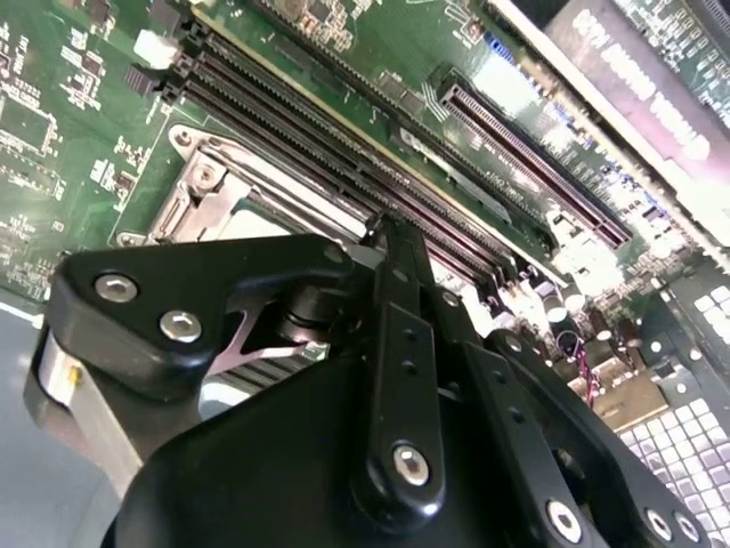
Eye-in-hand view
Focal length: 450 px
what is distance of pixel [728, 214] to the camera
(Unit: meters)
0.086 m.
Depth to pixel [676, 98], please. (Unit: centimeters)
7.4 cm.
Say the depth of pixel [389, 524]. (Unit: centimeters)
6.1 cm.
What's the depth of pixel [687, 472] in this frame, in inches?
6.7 in.
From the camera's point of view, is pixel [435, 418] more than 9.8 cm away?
No.
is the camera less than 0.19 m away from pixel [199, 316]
Yes.
